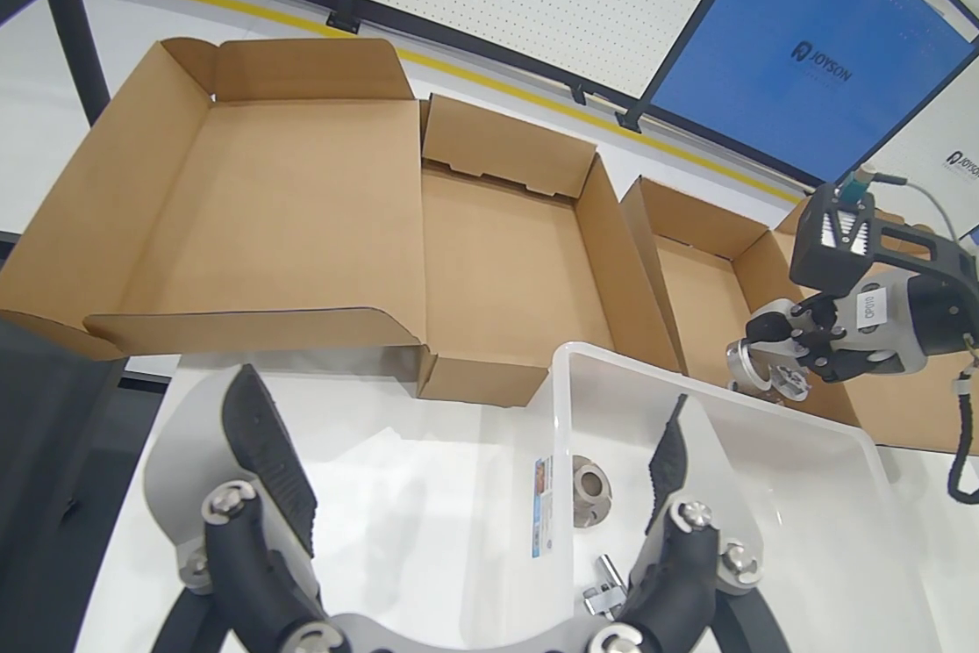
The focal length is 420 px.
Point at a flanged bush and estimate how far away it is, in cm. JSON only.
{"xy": [590, 493], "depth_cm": 32.8}
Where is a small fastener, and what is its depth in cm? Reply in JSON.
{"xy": [604, 587], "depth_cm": 30.2}
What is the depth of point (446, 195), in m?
0.463
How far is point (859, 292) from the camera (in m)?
0.279
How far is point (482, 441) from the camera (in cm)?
33.9
